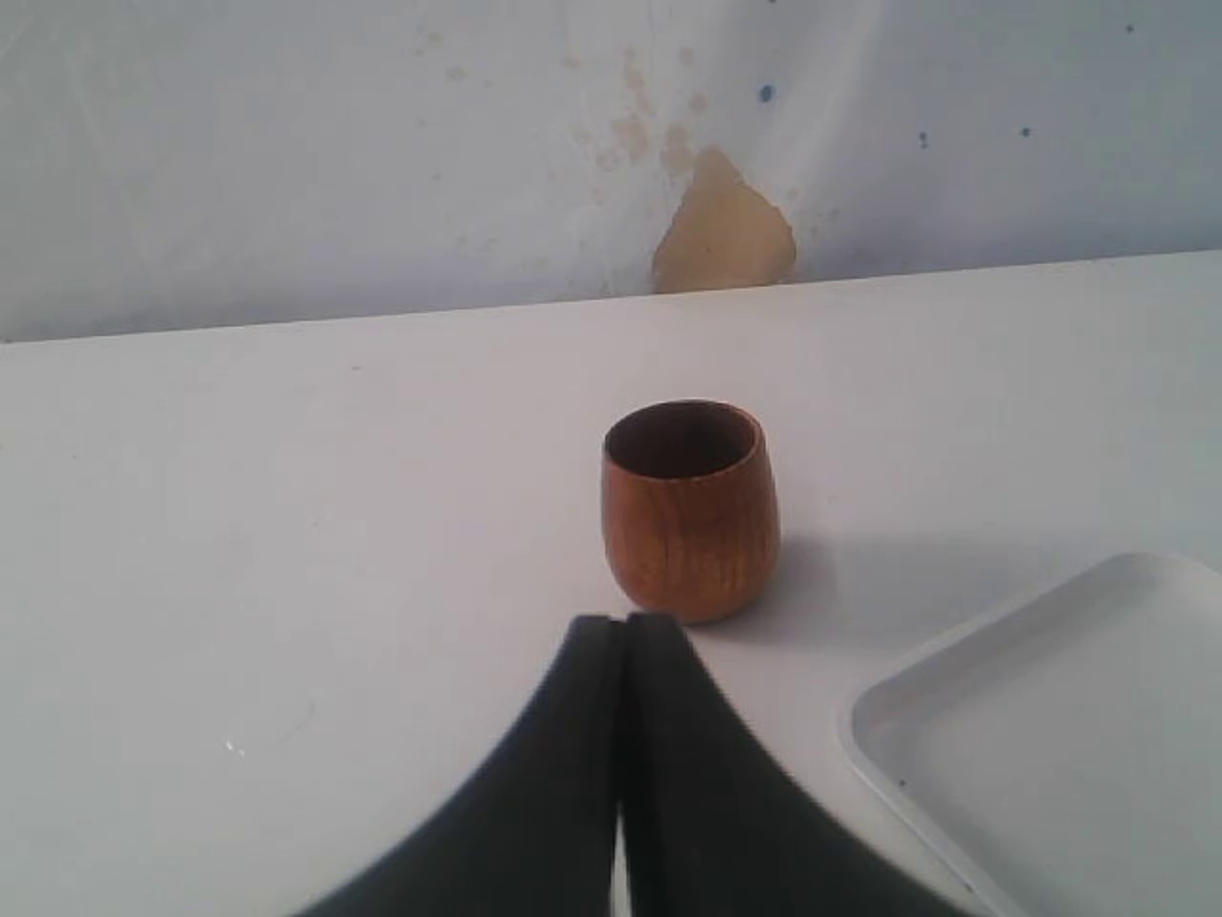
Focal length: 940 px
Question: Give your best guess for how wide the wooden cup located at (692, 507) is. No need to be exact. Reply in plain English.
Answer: Something like 3 inches.

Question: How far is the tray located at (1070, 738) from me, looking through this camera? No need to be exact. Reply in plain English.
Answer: Approximately 13 inches.

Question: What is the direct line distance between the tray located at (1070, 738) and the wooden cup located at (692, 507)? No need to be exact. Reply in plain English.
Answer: It's about 6 inches.

